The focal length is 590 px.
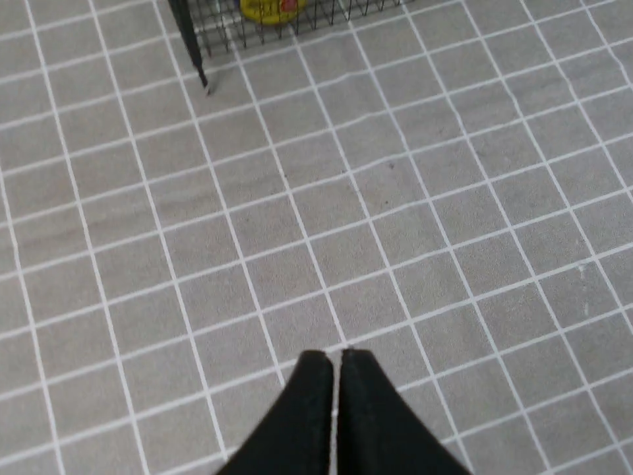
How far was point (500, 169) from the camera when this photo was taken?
0.45 m

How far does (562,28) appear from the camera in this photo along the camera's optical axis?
19.51 inches

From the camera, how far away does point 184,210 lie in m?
0.43

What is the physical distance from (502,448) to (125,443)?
24.0cm

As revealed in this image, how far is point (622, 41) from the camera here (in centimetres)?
49.4

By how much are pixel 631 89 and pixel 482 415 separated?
0.952 feet

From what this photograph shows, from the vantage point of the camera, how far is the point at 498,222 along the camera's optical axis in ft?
1.43

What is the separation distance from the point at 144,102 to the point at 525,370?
0.34 metres

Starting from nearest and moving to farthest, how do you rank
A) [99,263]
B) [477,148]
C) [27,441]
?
[27,441]
[99,263]
[477,148]

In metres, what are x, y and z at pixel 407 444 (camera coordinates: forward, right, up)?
(0.080, 0.012, -0.028)

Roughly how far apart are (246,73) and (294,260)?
158mm

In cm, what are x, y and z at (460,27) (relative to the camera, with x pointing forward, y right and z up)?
(49.2, 11.8, 17.3)

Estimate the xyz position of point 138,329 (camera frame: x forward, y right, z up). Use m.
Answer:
(0.401, -0.119, -0.062)

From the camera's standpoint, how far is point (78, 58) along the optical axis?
0.47 metres

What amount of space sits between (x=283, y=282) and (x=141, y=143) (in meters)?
0.15

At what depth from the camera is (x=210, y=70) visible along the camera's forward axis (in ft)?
1.54

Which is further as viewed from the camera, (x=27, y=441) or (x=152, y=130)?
(x=152, y=130)

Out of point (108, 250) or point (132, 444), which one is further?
point (108, 250)

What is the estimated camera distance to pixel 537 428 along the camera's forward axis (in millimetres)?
388

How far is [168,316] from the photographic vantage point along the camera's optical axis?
40.4 cm

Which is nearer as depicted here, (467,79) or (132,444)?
(132,444)

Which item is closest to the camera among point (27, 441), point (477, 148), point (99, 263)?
point (27, 441)

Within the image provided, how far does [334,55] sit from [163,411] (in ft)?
0.97
